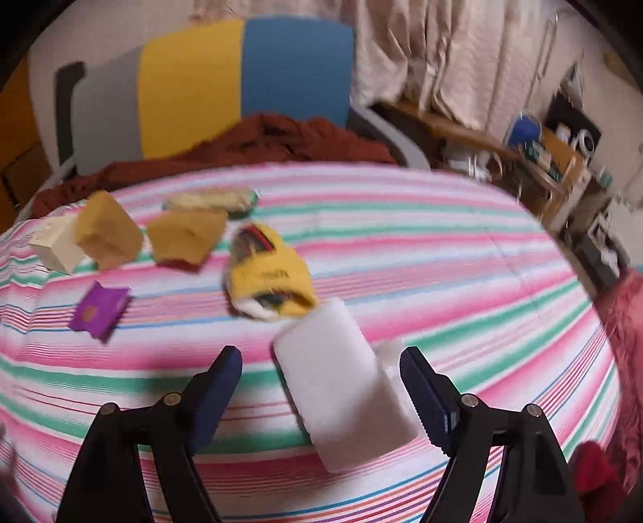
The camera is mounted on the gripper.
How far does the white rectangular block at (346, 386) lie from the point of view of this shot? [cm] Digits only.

13

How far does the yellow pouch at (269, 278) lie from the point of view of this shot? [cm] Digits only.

17

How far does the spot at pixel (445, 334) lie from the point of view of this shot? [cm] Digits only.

19

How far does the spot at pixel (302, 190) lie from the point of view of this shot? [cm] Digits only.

30

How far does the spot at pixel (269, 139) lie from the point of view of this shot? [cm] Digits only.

44

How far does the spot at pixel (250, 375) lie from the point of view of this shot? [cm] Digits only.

16

